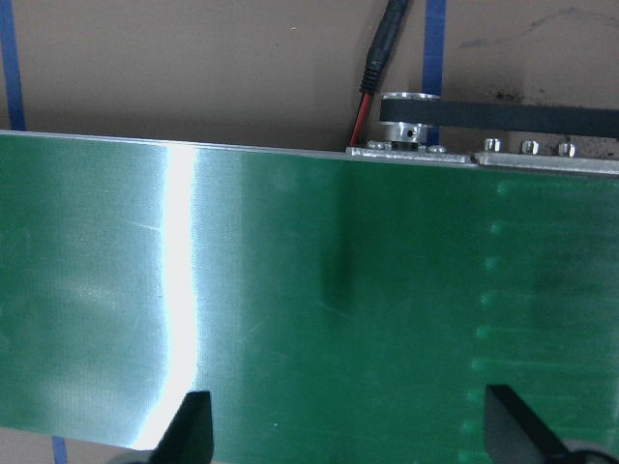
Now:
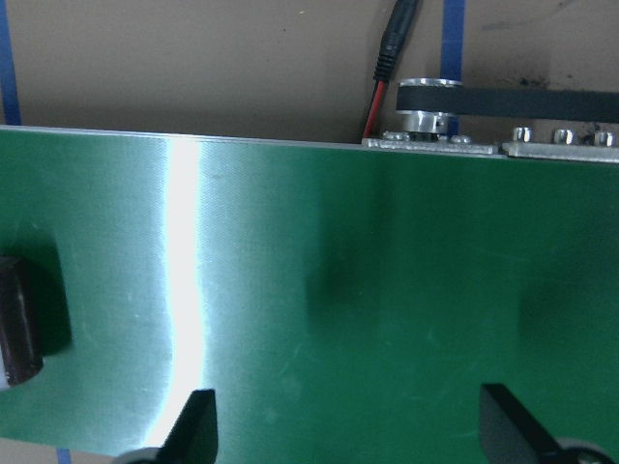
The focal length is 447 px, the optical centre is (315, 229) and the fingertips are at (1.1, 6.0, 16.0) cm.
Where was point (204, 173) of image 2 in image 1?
[200, 178]
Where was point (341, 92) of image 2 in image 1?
[330, 103]
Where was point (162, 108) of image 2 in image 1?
[161, 116]
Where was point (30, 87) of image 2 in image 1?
[35, 95]
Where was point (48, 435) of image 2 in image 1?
[45, 425]
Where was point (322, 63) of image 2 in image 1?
[312, 76]
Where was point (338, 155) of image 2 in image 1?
[324, 162]
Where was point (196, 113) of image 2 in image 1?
[193, 121]
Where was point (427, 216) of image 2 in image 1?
[405, 219]
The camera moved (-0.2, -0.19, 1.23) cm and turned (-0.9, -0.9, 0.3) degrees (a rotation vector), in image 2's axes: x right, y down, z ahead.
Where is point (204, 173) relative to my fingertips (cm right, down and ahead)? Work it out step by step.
In image 1: (200, 178)
Lens distortion: small
Corrected for the turn = (200, 178) rotated by (0.9, 0.9, -0.3) degrees = (207, 172)
Parallax in x = 207 - 204 = 3 px, too small to triangulate
Depth by eye: about 17.6 cm
Right of the camera = (x - centre x) * depth / focal length = (204 - 315) * 17.6 / 447 = -4.4 cm
Down from the camera = (y - centre y) * depth / focal length = (173 - 229) * 17.6 / 447 = -2.2 cm
Offset = (right, down, depth) - fingertips = (-4.4, -2.2, 17.6) - (1.1, 6.0, 16.0) = (-5.5, -8.2, 1.6) cm
Between the fingers? no
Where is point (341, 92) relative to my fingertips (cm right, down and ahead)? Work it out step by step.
In image 1: (330, 103)
Lens distortion: small
Corrected for the turn = (330, 103) rotated by (0.9, 0.9, -0.3) degrees = (336, 95)
Parallax in x = 336 - 341 = -5 px, too small to triangulate
Depth by eye: about 22.5 cm
Right of the camera = (x - centre x) * depth / focal length = (341 - 315) * 22.5 / 447 = 1.3 cm
Down from the camera = (y - centre y) * depth / focal length = (92 - 229) * 22.5 / 447 = -6.9 cm
Offset = (right, down, depth) - fingertips = (1.3, -6.9, 22.5) - (1.1, 6.0, 16.0) = (0.2, -12.9, 6.5) cm
Between the fingers? no
